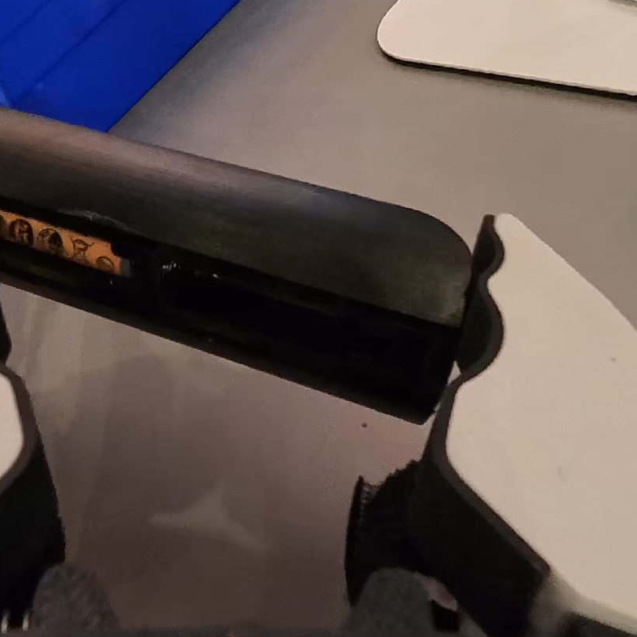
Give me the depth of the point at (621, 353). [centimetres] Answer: approximately 9.6 cm
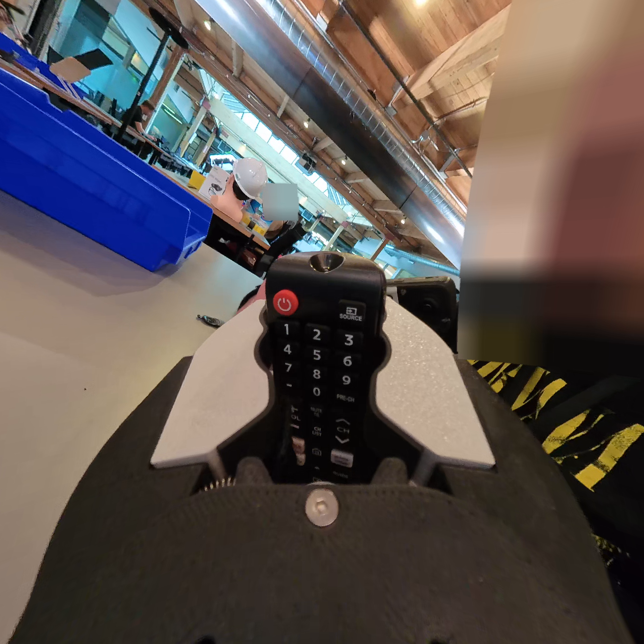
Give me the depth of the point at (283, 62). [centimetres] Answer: approximately 342.5 cm
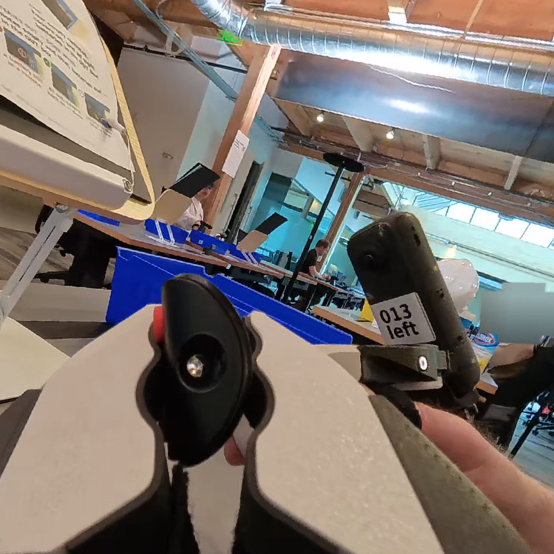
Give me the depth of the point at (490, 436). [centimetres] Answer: approximately 221.5 cm
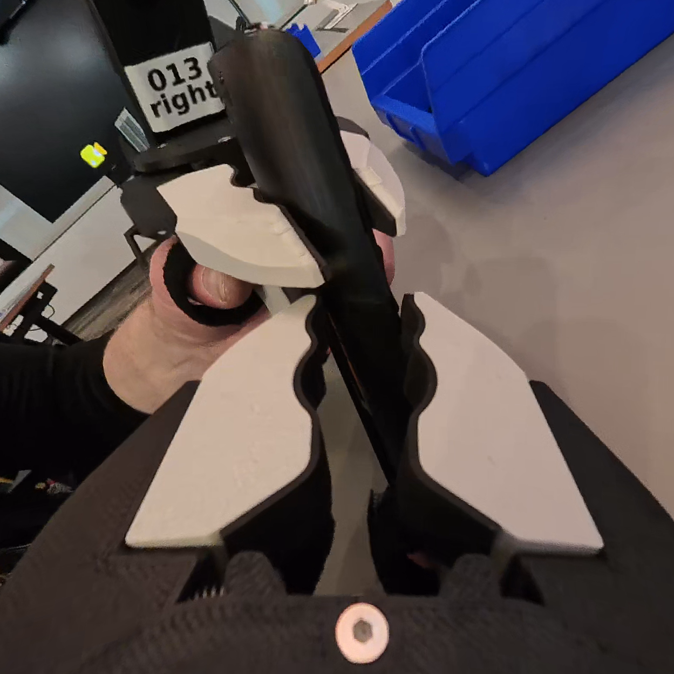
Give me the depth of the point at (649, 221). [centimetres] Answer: approximately 20.0 cm
